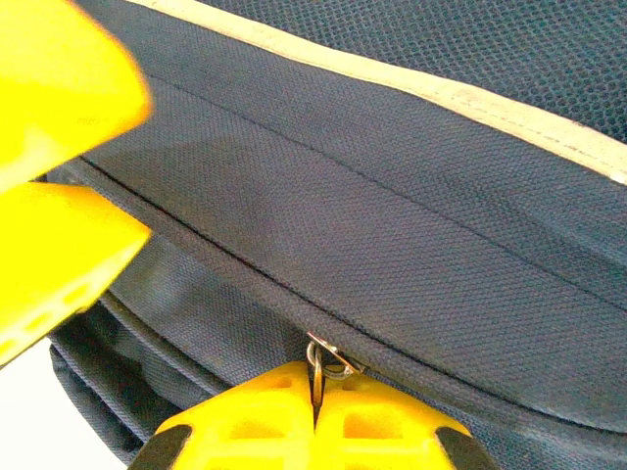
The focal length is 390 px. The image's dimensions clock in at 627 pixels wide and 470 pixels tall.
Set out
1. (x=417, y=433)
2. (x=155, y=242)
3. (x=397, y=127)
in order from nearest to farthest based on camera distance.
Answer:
(x=417, y=433) → (x=397, y=127) → (x=155, y=242)

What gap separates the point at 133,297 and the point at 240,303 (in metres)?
0.04

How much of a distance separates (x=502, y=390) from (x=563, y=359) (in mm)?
13

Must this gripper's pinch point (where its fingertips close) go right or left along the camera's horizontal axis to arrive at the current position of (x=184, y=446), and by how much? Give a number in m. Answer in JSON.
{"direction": "left", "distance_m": 0.020}

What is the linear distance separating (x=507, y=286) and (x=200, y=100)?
0.297ft

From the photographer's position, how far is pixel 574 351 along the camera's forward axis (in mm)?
69

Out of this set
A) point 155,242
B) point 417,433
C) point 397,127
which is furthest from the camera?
point 155,242

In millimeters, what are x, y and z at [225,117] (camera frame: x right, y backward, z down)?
(-23, -103, -32)

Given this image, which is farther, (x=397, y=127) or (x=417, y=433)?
(x=397, y=127)

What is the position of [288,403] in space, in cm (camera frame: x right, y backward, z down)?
(-0.5, -7.1, 3.1)

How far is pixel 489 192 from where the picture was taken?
78mm

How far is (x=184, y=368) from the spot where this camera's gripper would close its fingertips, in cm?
3.9

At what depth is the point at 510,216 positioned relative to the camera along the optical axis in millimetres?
77

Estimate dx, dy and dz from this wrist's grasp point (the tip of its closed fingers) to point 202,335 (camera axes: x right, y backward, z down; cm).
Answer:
(-3.2, -1.5, -0.9)

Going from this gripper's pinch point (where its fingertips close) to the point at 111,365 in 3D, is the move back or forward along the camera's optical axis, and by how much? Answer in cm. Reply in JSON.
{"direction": "forward", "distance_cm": 3.3}

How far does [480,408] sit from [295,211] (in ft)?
0.17

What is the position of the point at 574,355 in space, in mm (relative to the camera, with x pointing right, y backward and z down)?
(47, -69, 21)

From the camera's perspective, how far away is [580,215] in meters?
0.07

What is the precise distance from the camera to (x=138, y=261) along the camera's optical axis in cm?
11.6

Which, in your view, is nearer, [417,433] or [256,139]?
[417,433]

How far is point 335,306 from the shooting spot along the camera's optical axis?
3.03 inches

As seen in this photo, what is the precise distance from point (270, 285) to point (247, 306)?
26 millimetres

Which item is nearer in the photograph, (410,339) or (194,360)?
(410,339)

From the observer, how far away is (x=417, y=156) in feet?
0.28

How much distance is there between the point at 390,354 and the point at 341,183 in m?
0.04

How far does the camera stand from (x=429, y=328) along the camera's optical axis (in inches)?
2.86

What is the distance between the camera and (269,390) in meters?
0.08
